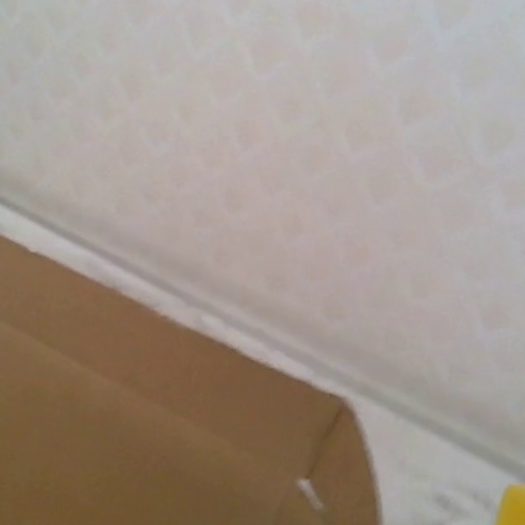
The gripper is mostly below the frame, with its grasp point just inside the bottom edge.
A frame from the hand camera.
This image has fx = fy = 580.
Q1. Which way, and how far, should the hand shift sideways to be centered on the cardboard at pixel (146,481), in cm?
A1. 3.4 cm to the left, approximately.

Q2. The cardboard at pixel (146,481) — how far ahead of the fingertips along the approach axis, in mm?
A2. 127 mm more.

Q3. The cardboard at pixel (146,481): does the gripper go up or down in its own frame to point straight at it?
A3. It's down.

